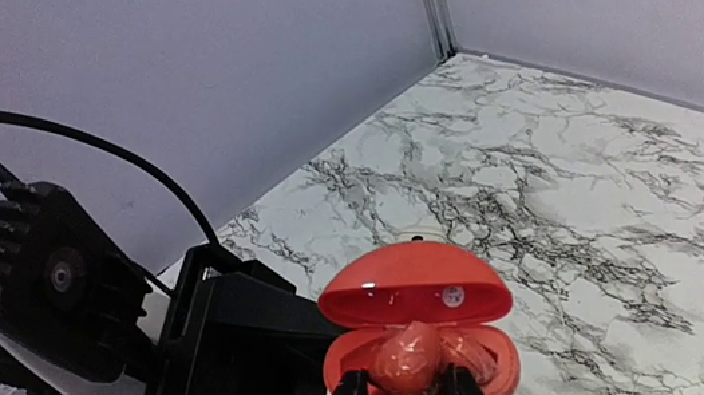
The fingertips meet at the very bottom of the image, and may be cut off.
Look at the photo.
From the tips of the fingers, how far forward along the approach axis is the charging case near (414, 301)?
Around 20mm to go.
